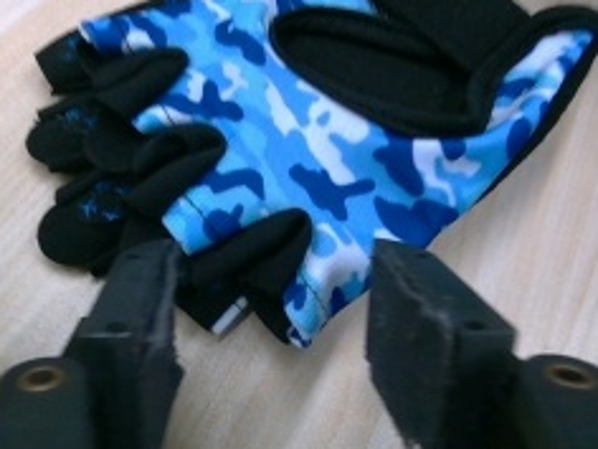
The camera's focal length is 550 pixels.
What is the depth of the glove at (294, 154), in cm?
13.5
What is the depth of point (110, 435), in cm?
6.8
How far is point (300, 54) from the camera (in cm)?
14.4
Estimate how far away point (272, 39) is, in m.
0.141
